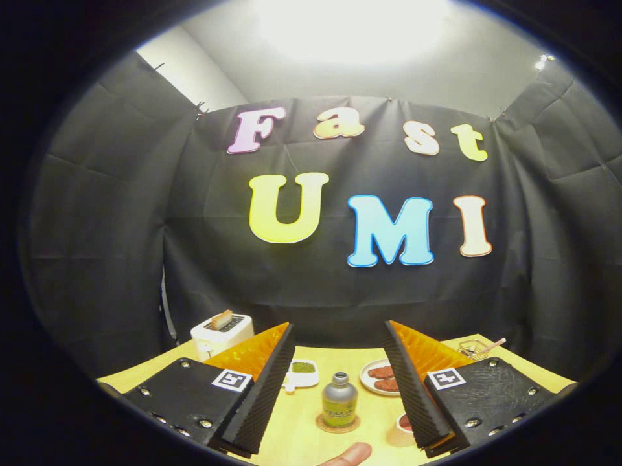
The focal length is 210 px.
- What distance separates the toaster from the camera? Reply in plain English.
- 45.5 cm, roughly.
